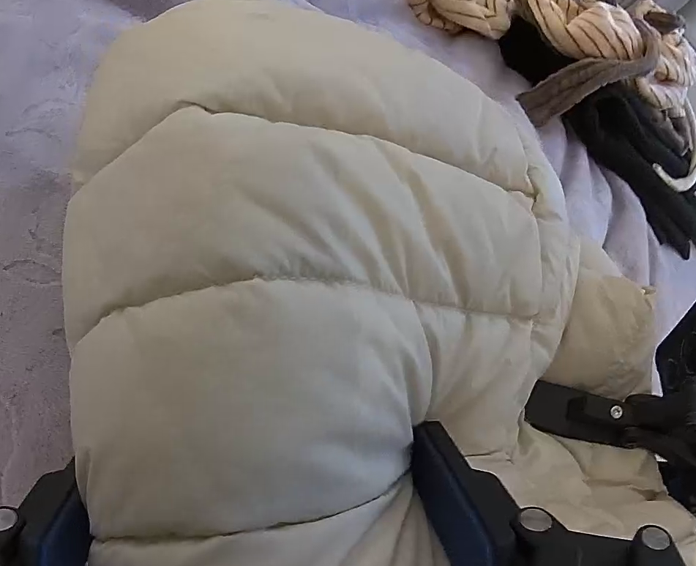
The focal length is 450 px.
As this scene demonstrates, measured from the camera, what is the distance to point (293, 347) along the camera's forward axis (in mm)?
81

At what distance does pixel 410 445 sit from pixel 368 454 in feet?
0.06

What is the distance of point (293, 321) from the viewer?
0.269 ft

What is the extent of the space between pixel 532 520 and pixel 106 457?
0.08 m

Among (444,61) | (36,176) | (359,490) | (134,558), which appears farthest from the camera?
(444,61)

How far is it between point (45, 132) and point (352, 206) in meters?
0.15

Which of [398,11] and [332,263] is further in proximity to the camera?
[398,11]

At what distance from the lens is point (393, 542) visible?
9.0cm

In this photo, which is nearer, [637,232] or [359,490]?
[359,490]

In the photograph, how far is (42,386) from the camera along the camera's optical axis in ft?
0.39

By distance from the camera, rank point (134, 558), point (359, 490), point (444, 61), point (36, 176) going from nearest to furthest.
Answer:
point (134, 558) < point (359, 490) < point (36, 176) < point (444, 61)

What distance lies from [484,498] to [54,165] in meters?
0.19

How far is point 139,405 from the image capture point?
0.07 m

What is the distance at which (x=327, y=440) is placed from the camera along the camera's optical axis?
0.08 m

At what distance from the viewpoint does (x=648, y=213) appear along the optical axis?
492mm

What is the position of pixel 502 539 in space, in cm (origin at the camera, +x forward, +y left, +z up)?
(7.2, -3.1, -4.7)

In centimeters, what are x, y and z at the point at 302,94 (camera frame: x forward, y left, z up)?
(10.0, 0.9, 4.4)

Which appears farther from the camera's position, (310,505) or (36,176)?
(36,176)

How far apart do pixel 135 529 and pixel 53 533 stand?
0.02 metres

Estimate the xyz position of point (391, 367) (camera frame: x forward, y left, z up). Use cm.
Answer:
(9.8, -1.0, -1.8)

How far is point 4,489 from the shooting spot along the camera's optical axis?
0.325 feet

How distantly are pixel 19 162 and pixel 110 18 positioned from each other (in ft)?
0.41

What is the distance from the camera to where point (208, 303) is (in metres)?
0.08
